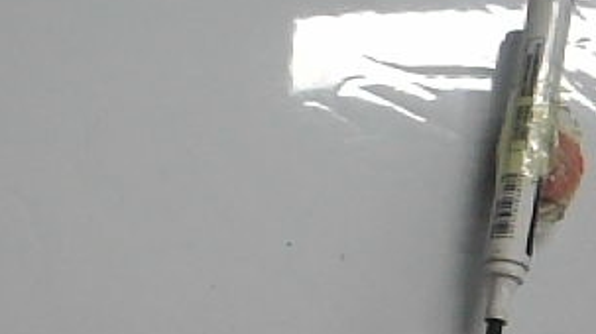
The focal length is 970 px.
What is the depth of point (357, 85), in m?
0.360
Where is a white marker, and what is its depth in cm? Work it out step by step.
Position in the image: (526, 146)
Edge pixels: (498, 153), (550, 163)
Size in the image = √((550 − 498)² + (163 − 153)²) = 53 px
Real size ≈ 1.7 cm
Depth = focal length × real size / size in the image = 970 × 1.7 / 53 = 31.1 cm
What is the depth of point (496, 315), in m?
0.309
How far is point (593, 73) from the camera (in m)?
0.360
